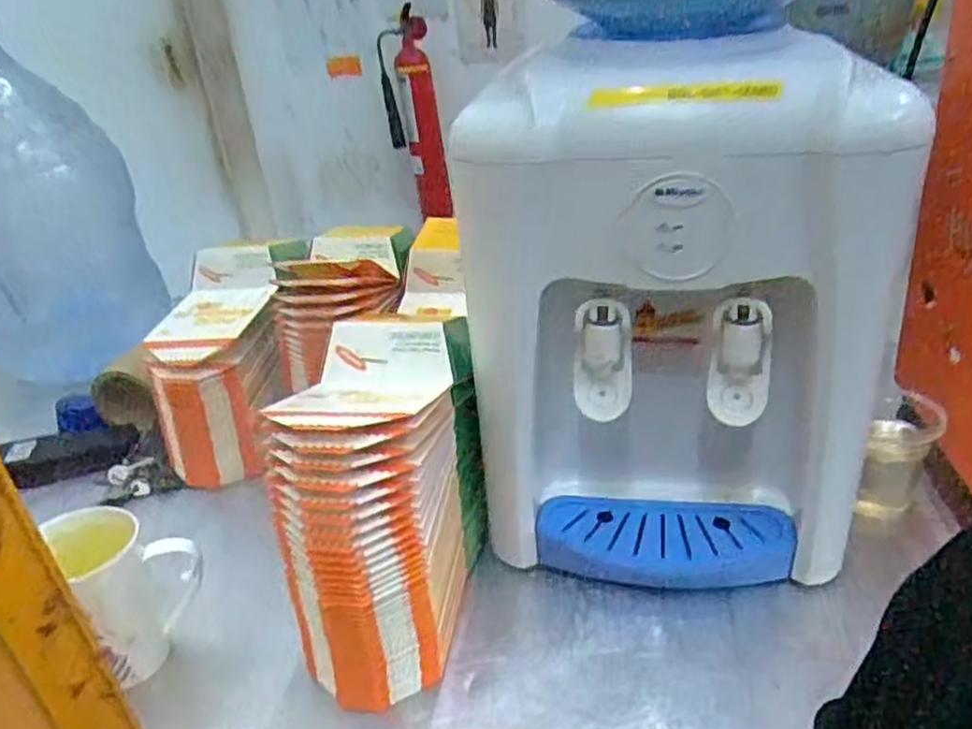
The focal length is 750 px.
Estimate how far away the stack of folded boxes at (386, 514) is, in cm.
58.7
